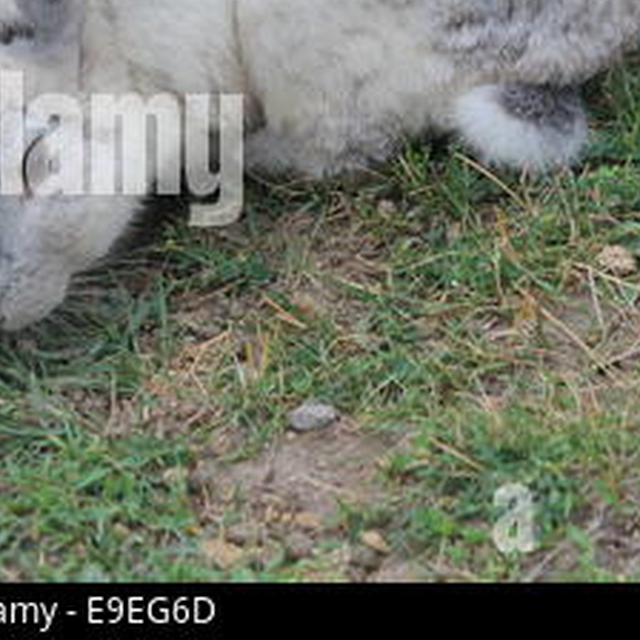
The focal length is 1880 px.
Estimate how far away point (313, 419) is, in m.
4.172
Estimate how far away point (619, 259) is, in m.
4.453
